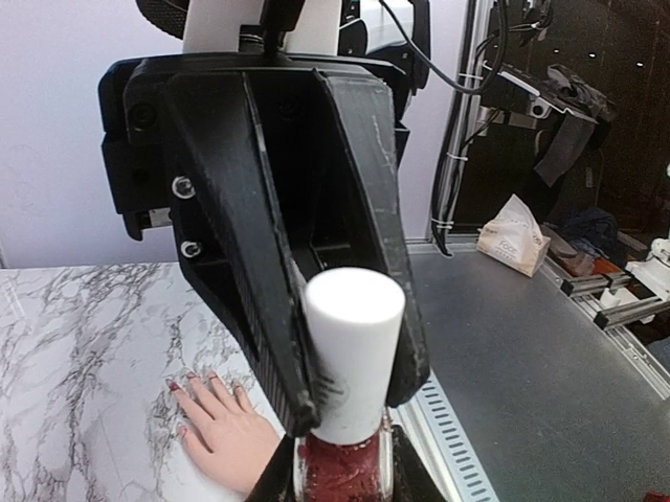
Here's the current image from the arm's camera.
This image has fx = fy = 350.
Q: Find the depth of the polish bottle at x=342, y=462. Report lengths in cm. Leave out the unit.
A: 6.5
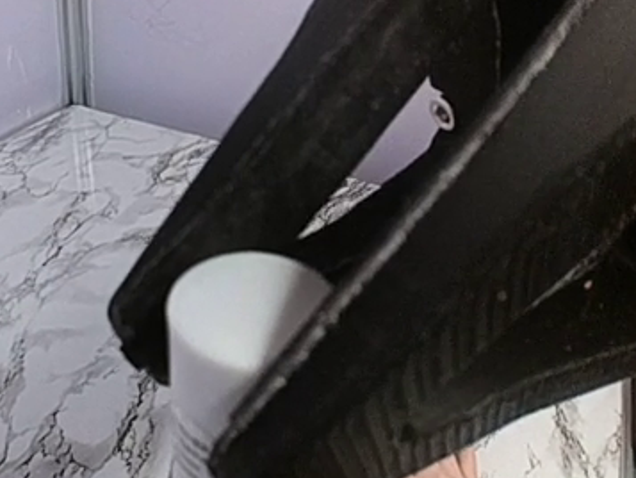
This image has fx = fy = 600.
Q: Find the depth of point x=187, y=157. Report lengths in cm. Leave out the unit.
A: 65.9
